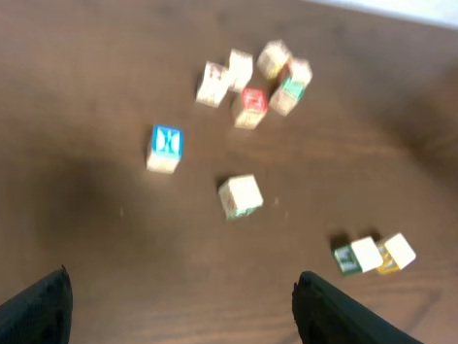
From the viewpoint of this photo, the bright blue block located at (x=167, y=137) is 31 cm away.
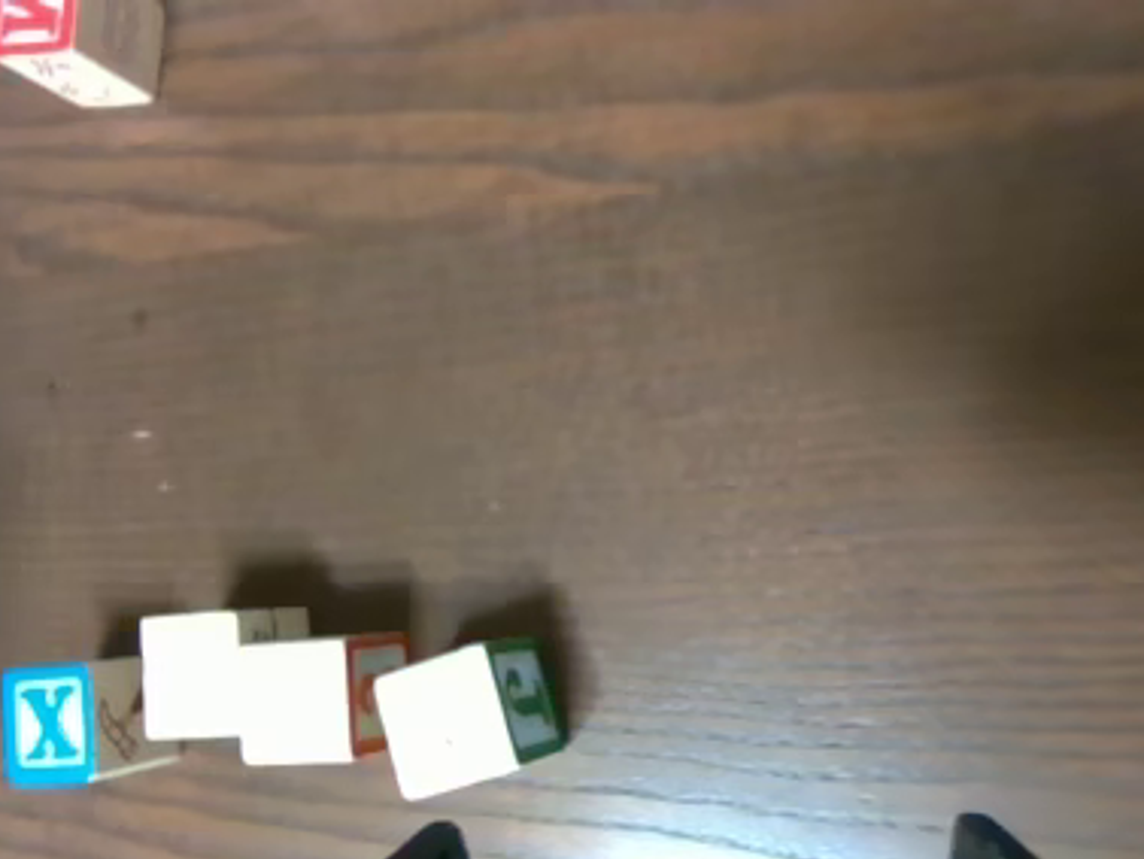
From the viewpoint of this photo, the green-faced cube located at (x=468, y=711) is 23 cm away.
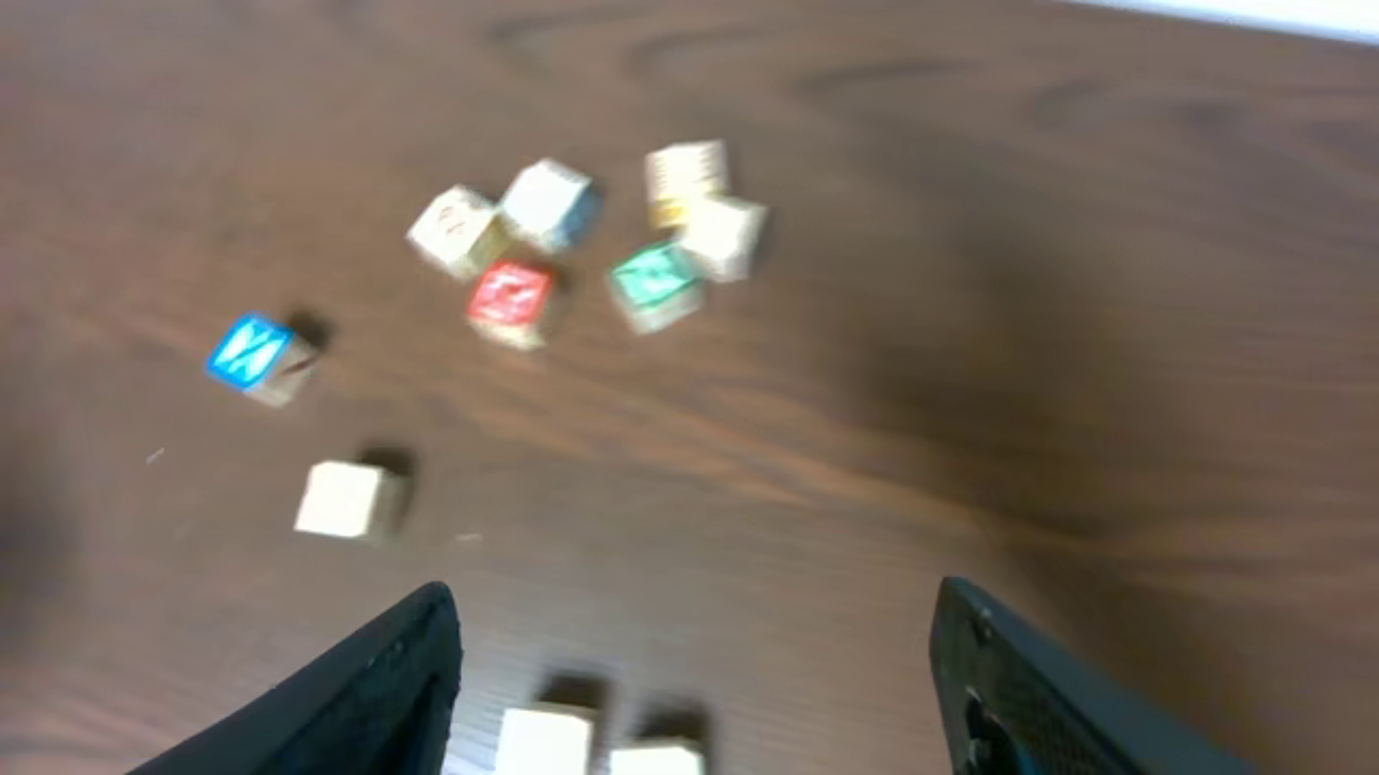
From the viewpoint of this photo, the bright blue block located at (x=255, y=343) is 34 cm away.
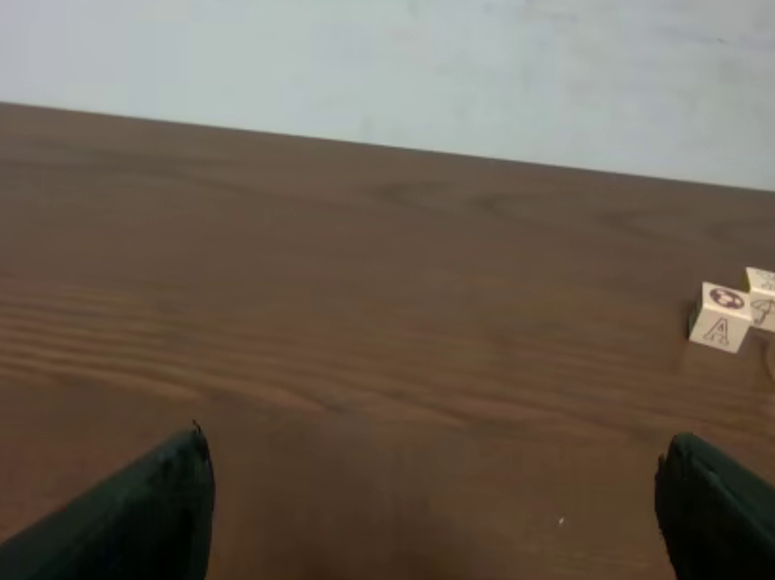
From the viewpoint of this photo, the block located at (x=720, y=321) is 38 cm away.
